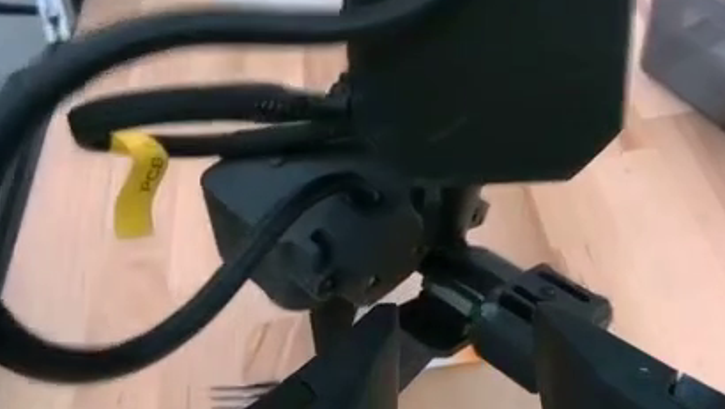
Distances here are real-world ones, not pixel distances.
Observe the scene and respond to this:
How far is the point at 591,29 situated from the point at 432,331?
0.413ft

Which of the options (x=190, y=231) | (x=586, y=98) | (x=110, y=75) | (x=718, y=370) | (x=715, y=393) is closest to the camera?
(x=715, y=393)

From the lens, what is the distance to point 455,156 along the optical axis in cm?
12.7

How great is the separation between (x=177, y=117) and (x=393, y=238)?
0.071m

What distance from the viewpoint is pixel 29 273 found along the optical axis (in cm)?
37.2

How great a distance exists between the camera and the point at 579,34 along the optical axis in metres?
0.114

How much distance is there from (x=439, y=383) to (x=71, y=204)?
0.901ft

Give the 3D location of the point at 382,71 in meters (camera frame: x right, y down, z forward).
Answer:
(0.005, -0.028, 0.121)

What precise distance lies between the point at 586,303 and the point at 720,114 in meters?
0.250

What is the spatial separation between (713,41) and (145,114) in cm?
33.9

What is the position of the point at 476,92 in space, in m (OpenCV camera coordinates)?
(0.025, -0.024, 0.121)

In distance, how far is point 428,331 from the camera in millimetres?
206

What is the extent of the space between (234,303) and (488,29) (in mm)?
262

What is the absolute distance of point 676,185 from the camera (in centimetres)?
34.6

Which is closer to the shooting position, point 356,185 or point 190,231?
point 356,185

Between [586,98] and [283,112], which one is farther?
[283,112]

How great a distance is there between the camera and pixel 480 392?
0.287 meters

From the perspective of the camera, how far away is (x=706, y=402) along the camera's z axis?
6.3 centimetres

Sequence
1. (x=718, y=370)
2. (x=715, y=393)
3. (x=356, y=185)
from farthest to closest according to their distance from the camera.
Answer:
(x=718, y=370) > (x=356, y=185) > (x=715, y=393)

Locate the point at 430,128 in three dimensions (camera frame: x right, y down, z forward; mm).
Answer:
(15, -17, 125)

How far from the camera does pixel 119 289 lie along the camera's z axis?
35.7cm

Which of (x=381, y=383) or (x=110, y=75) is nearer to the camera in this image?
(x=381, y=383)

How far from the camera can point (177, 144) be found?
0.569ft
